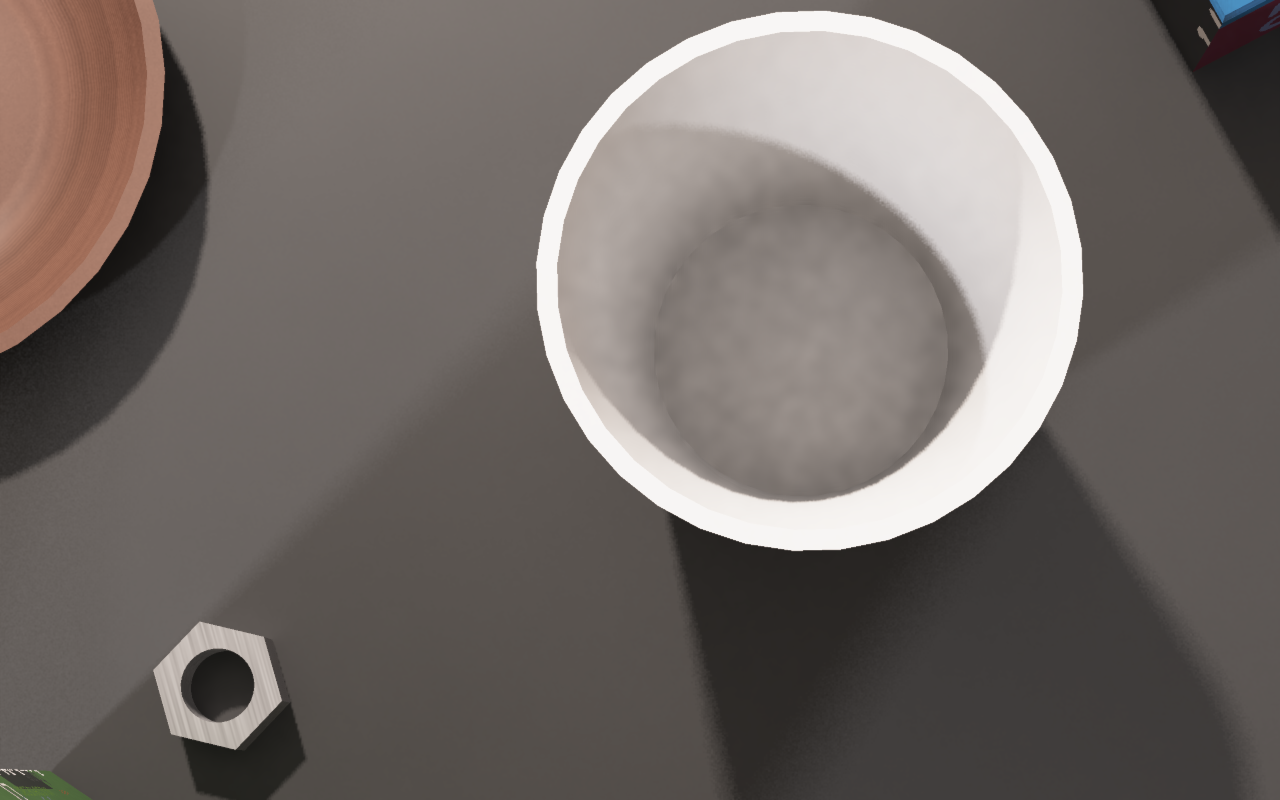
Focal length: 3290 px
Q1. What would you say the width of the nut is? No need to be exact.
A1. 1 in

